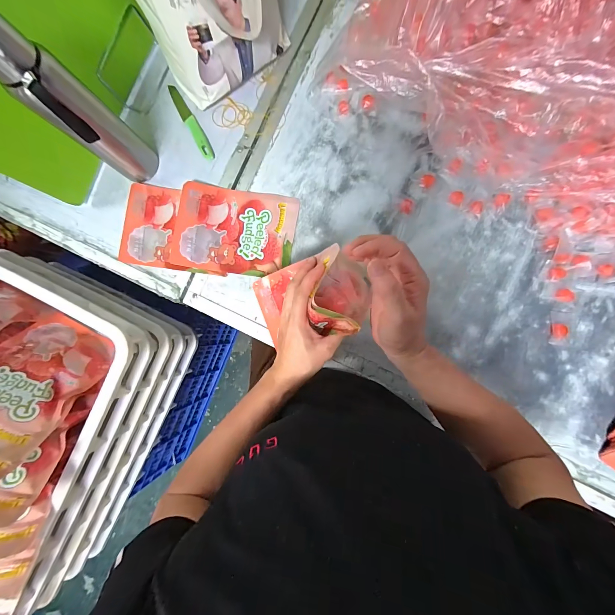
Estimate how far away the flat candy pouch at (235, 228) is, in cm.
53.5
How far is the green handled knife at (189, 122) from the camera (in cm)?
57.2
